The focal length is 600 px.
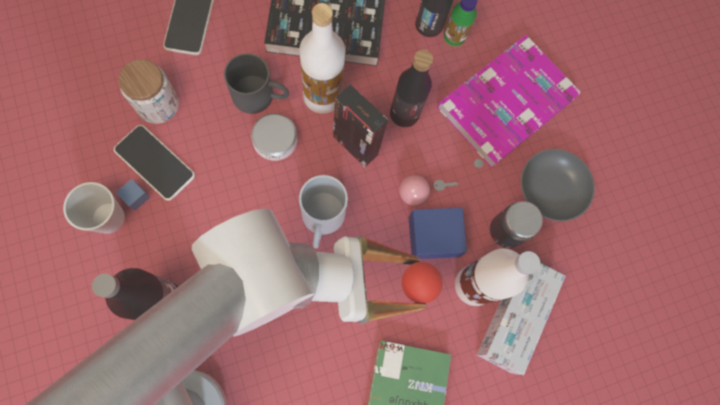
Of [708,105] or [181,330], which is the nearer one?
[181,330]

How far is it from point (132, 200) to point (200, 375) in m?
0.333

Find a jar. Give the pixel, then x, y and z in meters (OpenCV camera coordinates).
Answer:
(516,224), at (0.270, 0.038, 1.032)

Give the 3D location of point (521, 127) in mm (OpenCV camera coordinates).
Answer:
(315, -146, 1160)

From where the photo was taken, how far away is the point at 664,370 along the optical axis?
109.2 cm

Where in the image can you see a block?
[132, 194]

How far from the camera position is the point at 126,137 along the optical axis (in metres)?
1.129

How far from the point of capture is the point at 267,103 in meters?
1.154

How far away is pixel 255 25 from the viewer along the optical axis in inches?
47.61

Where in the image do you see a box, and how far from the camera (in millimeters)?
(358, 125), 993 millimeters

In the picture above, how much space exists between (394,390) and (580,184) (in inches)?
20.90

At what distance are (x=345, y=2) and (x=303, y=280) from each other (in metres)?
0.694

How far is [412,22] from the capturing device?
4.043 feet

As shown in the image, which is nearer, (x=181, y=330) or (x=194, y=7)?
(x=181, y=330)

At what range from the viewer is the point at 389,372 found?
1033 mm

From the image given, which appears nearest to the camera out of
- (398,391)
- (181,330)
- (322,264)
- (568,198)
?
(181,330)

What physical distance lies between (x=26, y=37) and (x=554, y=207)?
3.564ft

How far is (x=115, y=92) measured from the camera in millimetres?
1157

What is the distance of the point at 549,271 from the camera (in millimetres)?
1053

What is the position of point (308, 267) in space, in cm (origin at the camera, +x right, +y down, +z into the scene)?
(-6.4, 8.1, 73.4)
